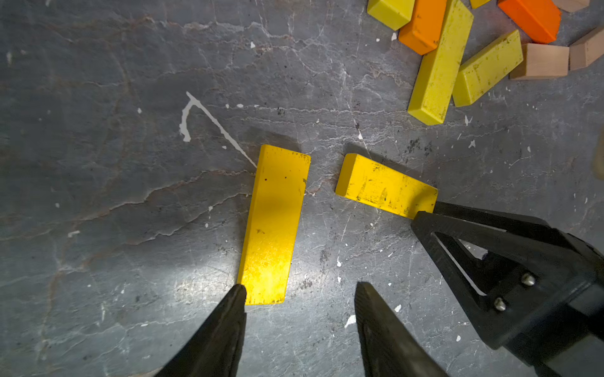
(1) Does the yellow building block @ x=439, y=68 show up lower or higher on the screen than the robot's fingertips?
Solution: higher
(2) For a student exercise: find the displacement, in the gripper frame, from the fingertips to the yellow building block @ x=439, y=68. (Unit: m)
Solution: right 0.109, then up 0.087, then forward 0.124
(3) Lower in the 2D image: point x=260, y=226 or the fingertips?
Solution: the fingertips
